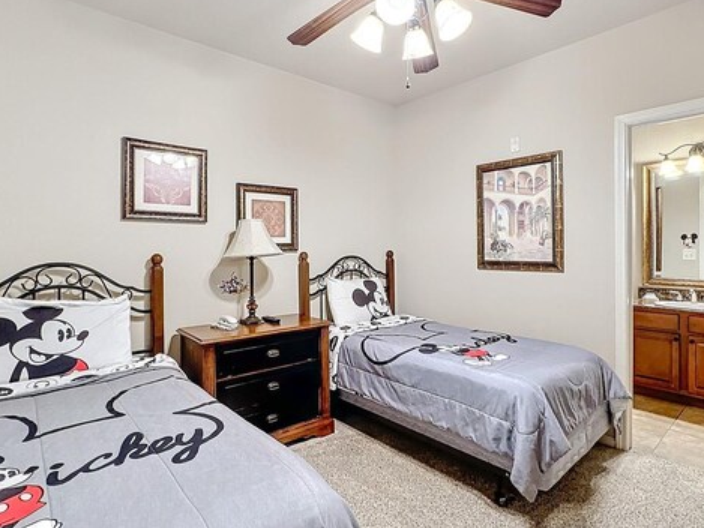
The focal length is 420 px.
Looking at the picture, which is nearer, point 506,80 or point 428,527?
point 428,527

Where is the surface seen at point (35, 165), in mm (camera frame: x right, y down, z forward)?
(-1735, -549, 2390)

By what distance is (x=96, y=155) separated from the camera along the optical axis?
2573 millimetres

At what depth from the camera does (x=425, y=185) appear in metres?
3.89

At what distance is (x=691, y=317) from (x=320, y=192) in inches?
128

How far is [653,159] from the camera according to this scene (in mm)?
3849

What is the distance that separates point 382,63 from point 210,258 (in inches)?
77.3

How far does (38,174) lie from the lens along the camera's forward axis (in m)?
2.40

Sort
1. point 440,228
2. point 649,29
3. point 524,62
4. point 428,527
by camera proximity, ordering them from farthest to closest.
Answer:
point 440,228
point 524,62
point 649,29
point 428,527

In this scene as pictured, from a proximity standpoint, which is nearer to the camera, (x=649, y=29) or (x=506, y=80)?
(x=649, y=29)

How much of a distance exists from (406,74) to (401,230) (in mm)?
1459

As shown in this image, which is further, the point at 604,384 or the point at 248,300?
the point at 248,300

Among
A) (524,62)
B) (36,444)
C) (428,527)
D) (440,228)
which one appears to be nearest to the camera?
(36,444)

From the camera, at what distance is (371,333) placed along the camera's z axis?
123 inches

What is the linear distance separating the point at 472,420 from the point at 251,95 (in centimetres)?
272

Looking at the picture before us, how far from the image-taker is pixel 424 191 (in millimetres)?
3911

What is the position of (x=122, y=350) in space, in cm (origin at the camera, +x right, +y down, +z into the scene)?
(-120, 45, 231)

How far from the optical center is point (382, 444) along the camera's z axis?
2850 mm

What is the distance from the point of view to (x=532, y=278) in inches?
123

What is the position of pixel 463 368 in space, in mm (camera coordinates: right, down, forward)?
(626, 575, 2323)

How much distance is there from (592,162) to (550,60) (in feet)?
2.74

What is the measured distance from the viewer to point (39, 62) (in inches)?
93.7

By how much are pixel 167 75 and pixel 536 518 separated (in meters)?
3.36
